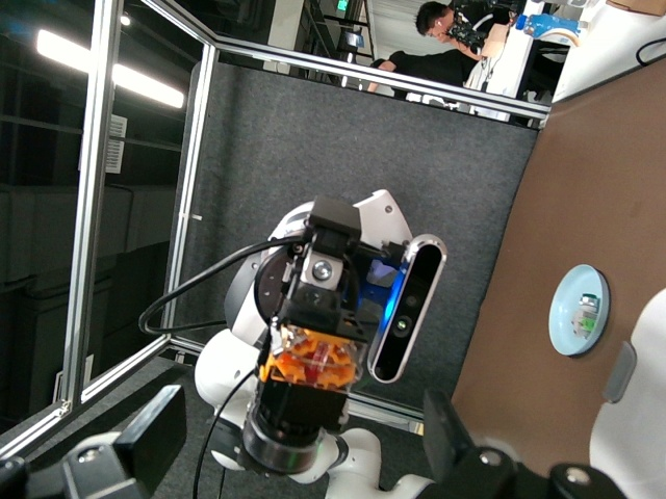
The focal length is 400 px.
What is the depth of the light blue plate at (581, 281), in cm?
78.7
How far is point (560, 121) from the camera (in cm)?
118.6
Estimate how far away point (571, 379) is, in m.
0.776
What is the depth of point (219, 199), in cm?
163.3
